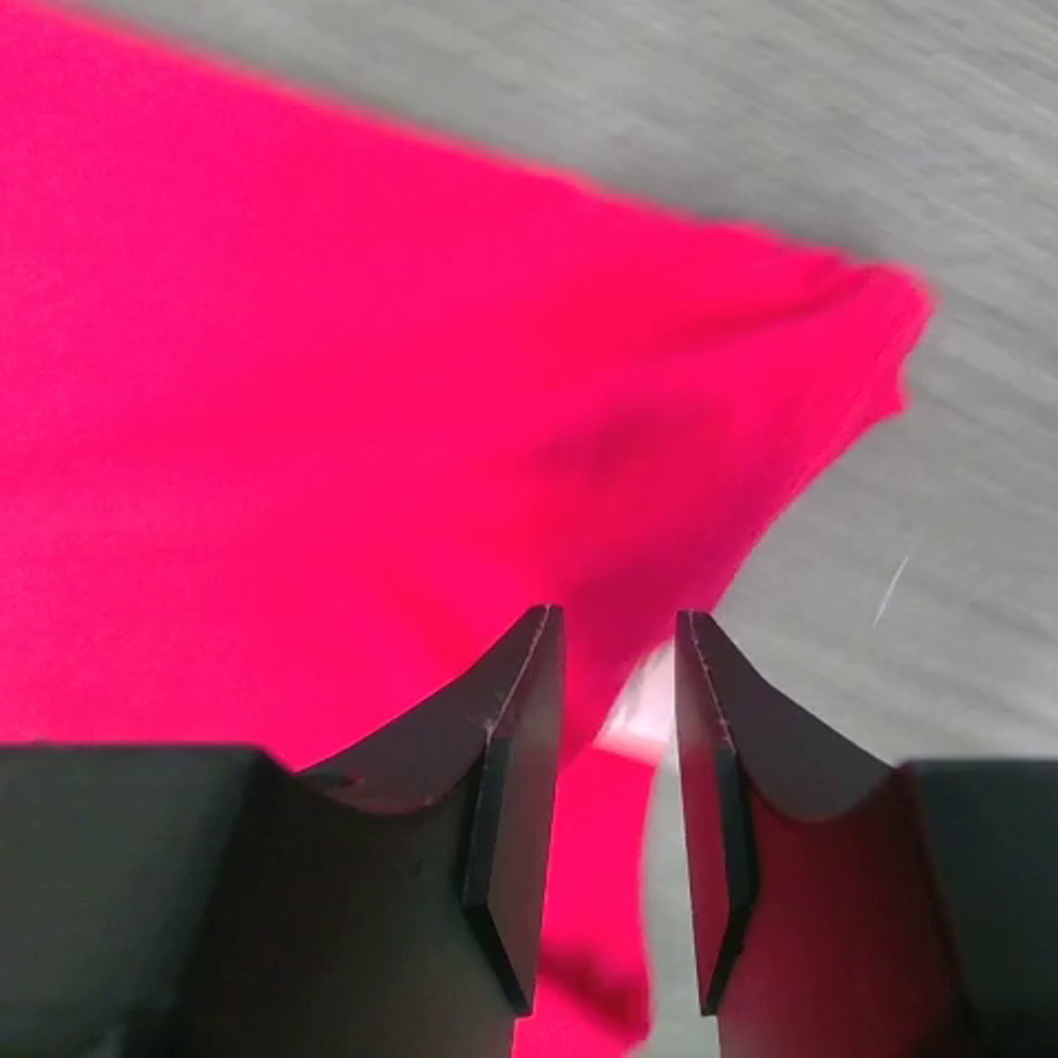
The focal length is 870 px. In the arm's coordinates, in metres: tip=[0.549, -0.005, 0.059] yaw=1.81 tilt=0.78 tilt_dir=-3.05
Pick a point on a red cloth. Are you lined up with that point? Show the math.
Red cloth: pixel (307, 386)
Going straight down, the gripper lands at: (595, 598)
Error right in the image ≈ -0.057 m
Error up in the image ≈ 0.043 m
Image right, in the arm's axes = (cos(yaw), sin(yaw)) = (cos(1.81), sin(1.81)) = (-0.237, 0.972)
Image up, in the arm's axes = (-sin(yaw), cos(yaw)) = (-0.972, -0.237)
Move = error right × image right + error up × image up = -0.057 × (-0.237, 0.972) + 0.043 × (-0.972, -0.237) = (-0.028, -0.066) m
Target = tip + move = (0.549, -0.005) + (-0.028, -0.066) = (0.521, -0.071) m
Distance to move = √((-0.028)² + (-0.066)²) = 0.072 m
Lined up (within 0.02 m)? 0.072 ≥ 0.02, so no
